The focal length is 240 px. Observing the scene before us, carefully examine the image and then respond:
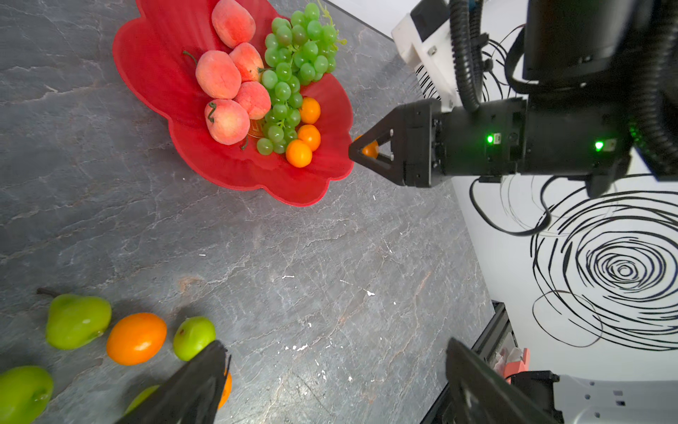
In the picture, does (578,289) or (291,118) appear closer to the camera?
(291,118)

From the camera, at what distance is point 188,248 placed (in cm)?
21.9

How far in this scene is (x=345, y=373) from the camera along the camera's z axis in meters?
0.29

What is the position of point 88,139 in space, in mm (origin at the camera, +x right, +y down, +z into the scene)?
(-203, -58, 194)

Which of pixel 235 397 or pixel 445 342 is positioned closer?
pixel 235 397

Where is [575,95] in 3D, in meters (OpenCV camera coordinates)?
(0.156, -0.073, 0.155)

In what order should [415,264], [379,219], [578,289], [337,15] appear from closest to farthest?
1. [379,219]
2. [415,264]
3. [337,15]
4. [578,289]

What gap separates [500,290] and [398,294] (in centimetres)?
42.8

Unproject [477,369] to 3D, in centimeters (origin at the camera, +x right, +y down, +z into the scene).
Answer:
(4.5, 4.6, 7.5)

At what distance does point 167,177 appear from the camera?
0.22 meters

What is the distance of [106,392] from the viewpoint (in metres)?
0.17

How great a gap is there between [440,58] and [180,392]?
254 mm

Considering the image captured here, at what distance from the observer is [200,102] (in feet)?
0.84

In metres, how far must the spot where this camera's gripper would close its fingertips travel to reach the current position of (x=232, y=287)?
0.17

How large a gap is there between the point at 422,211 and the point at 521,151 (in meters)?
0.33

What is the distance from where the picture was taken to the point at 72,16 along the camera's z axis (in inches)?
8.24

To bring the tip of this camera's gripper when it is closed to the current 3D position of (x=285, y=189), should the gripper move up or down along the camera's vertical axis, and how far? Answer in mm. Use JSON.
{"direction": "up", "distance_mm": 76}

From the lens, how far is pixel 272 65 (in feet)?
0.93

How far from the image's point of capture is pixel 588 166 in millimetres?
157

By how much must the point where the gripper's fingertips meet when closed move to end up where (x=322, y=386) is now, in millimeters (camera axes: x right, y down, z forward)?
(-15, 129, 170)

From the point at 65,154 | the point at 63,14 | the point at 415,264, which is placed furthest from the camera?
the point at 415,264

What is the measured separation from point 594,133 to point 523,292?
59.9 cm

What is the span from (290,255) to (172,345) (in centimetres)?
13.1

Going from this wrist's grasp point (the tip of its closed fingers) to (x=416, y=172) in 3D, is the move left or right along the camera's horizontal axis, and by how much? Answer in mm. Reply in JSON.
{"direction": "right", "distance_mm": 68}

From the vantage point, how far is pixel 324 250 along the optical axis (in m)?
0.32

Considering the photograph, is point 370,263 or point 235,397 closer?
point 235,397

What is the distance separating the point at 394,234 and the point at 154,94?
1.184ft
